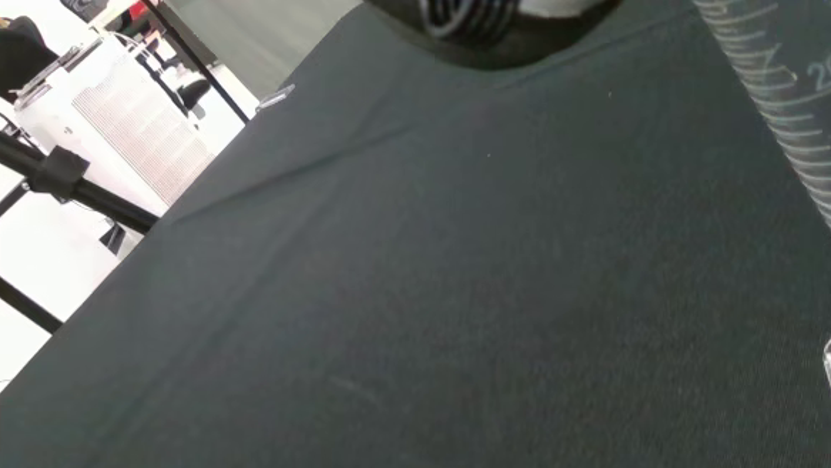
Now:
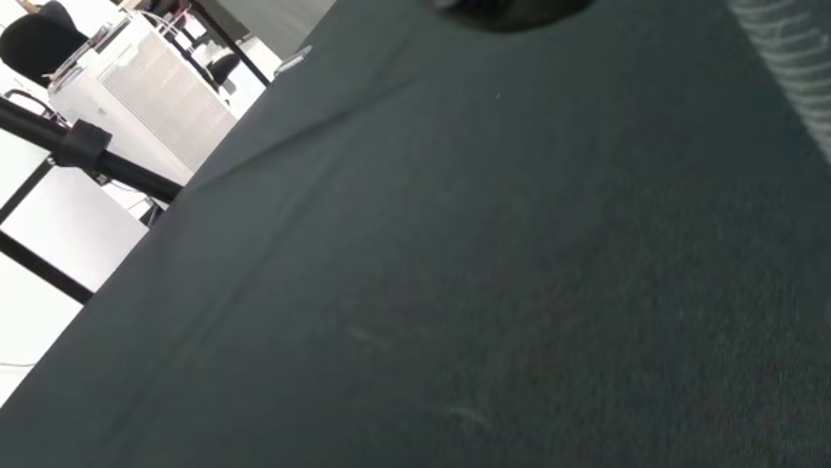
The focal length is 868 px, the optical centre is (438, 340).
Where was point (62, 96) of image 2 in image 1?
[28, 113]
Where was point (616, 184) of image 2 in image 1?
[611, 253]
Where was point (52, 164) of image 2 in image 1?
[26, 189]
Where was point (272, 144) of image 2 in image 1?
[255, 182]
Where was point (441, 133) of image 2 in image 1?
[431, 186]
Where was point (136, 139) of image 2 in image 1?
[105, 162]
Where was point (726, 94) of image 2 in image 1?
[719, 173]
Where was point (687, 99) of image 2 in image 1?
[680, 174]
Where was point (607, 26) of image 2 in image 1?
[599, 94]
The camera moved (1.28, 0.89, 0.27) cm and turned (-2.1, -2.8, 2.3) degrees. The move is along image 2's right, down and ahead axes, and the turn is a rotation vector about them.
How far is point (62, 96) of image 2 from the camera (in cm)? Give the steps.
Match in image 1: (28, 113)
Lens distortion: small
Without the rotation = (28, 113) rotated by (2.1, 2.8, -2.3) degrees = (66, 100)
Shift in x = 66 - 62 = 4 px, too small to triangulate
Estimated depth ≈ 259.9 cm
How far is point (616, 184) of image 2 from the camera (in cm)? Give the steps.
Match in image 1: (611, 253)
Lens distortion: small
Without the rotation = (611, 253) rotated by (2.1, 2.8, -2.3) degrees = (652, 212)
Shift in x = 652 - 616 = 36 px
Pixels from centre = 652 - 438 = 214 px
Depth = (focal length × move right - pixels from centre × move ahead) / shift = (868 × 1.28 - 214 × 0.27) / 36 = (1111.04 - 57.78) / 36 = 1053.26 / 36 = 29.3 cm
